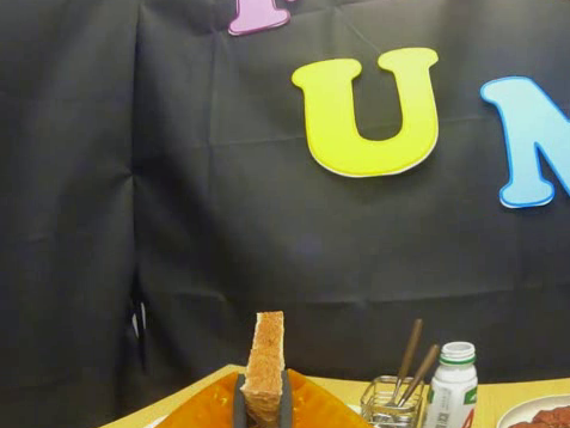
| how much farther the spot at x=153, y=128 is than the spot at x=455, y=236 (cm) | 26.2 |
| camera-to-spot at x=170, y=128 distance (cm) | 93.2 |
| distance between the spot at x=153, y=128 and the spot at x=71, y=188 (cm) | 28.3 |
